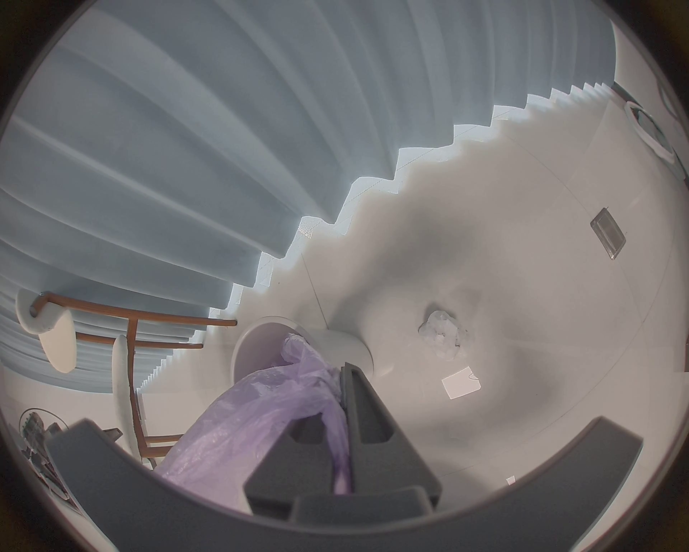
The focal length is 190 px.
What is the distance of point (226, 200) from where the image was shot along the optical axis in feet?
1.236

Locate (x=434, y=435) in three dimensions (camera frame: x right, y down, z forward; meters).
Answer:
(0.202, 0.349, 0.307)

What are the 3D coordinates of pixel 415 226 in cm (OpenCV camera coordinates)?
(18.7, -13.2, 45.6)

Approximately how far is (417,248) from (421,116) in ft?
1.137

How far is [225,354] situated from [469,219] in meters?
0.976

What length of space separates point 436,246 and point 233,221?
0.502m

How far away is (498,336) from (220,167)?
715 millimetres

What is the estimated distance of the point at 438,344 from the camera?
327mm

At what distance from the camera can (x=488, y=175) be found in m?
0.386

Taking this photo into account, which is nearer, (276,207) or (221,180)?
(221,180)

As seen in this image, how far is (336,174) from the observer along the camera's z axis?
1.539 feet

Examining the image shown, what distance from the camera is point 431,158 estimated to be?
47.6cm

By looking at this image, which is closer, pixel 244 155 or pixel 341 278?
pixel 244 155

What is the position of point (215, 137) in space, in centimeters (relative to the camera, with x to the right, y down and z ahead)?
(-26.8, -29.3, 28.2)

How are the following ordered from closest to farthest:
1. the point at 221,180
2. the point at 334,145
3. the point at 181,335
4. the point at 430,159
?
the point at 221,180 < the point at 334,145 < the point at 430,159 < the point at 181,335

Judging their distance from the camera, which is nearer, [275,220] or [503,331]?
[503,331]

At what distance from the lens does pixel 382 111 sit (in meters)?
0.331

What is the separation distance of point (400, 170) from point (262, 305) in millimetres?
648

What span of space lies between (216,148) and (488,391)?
78.7 centimetres

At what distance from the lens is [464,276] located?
372mm

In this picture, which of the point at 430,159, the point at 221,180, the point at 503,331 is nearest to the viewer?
the point at 503,331

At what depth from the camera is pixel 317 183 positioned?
423 mm

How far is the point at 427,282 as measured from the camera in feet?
1.341
